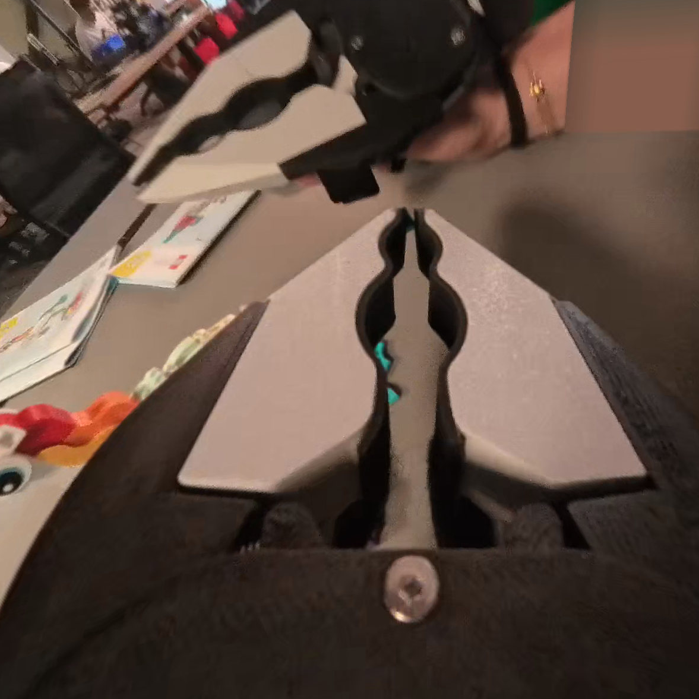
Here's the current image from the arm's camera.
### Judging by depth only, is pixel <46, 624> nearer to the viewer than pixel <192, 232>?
Yes.

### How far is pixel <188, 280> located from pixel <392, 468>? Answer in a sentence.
Measured point to point, pixel <188, 280> and pixel <392, 468> are 26.0 cm apart.

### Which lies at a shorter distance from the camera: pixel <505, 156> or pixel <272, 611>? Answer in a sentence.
Of pixel <505, 156> and pixel <272, 611>, the shallower in depth is pixel <272, 611>.

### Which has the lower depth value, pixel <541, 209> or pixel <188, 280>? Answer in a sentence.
Between pixel <541, 209> and pixel <188, 280>, the one more in the foreground is pixel <541, 209>.

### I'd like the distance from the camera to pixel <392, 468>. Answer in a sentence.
From where the picture was taken, pixel <392, 468> is about 19.1 cm away.

